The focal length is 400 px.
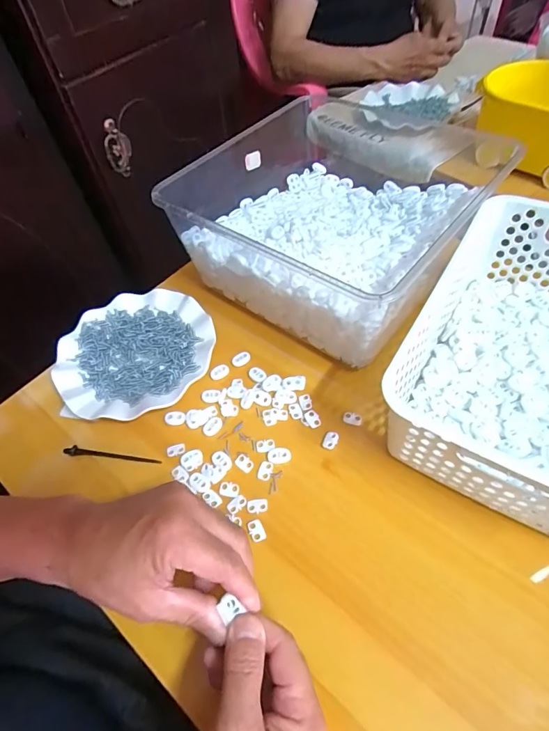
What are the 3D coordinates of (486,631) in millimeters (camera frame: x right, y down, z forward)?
(159, 199, 303)

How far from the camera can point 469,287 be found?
492 mm

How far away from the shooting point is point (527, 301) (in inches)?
18.33

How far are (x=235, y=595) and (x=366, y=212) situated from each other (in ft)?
1.55

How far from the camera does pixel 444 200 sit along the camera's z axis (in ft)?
1.61

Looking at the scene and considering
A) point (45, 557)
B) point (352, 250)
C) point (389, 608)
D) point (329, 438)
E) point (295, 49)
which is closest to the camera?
point (45, 557)

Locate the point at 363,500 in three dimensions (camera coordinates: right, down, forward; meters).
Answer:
(0.081, 0.124, 0.371)

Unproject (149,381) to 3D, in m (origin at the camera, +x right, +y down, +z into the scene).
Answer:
(-0.141, 0.018, 0.456)

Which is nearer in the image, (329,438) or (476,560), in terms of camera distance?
(476,560)

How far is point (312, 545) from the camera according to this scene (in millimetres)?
353

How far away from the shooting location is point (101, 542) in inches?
9.80

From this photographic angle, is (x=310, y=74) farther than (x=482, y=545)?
Yes

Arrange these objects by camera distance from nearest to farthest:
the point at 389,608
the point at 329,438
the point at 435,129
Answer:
1. the point at 389,608
2. the point at 329,438
3. the point at 435,129

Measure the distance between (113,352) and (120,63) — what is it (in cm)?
47.8

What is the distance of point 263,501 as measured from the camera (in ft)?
1.23

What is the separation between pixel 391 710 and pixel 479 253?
0.46m

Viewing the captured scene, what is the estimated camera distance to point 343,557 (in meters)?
0.34

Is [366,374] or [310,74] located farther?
[310,74]

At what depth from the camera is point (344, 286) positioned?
33.5cm

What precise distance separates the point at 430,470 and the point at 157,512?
0.766 feet

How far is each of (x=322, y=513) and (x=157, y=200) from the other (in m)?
0.36

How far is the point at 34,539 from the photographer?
0.26 meters

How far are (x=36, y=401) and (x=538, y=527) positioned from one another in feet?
2.75
